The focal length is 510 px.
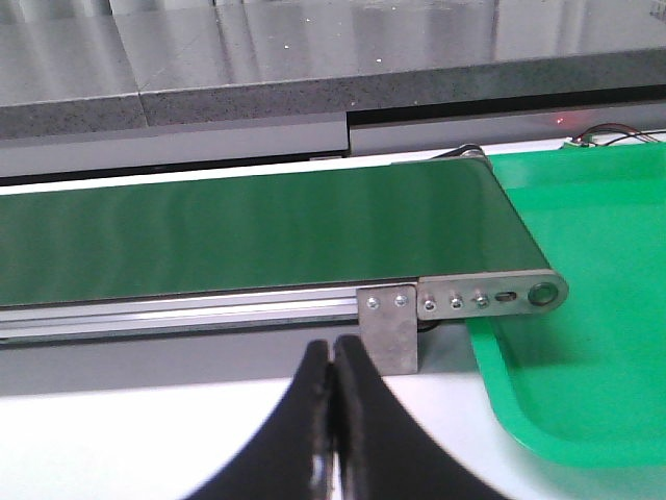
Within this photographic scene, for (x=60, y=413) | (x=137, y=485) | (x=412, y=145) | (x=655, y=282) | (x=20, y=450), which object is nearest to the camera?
(x=137, y=485)

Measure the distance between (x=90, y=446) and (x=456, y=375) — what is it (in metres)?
0.218

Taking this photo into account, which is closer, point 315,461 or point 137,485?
point 315,461

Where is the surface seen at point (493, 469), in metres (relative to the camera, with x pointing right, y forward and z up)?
(0.083, 0.263, -0.118)

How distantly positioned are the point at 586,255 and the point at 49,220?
0.405 m

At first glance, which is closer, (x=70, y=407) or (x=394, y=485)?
(x=394, y=485)

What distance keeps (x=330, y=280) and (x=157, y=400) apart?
13.4cm

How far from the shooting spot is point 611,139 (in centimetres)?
57.1

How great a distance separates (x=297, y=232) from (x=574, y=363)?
18.8cm

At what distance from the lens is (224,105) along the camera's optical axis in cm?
55.6

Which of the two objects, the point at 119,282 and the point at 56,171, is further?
the point at 56,171

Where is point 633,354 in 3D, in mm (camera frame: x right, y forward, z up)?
(183, 312, -70)

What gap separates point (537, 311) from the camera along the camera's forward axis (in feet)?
0.947

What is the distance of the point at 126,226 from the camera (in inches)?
14.27

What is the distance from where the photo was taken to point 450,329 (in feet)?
1.148

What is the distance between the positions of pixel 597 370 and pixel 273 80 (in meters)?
0.409

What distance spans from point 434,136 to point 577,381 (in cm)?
36.1

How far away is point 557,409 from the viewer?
0.286 meters

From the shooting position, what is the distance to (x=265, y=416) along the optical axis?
11.91 inches

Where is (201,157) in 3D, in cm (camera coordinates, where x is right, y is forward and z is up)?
(-15.0, 60.2, 9.4)

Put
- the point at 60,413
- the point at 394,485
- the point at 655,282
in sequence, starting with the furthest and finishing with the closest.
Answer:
the point at 655,282, the point at 60,413, the point at 394,485

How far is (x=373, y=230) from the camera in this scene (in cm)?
33.1

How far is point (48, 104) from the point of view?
55.3 centimetres
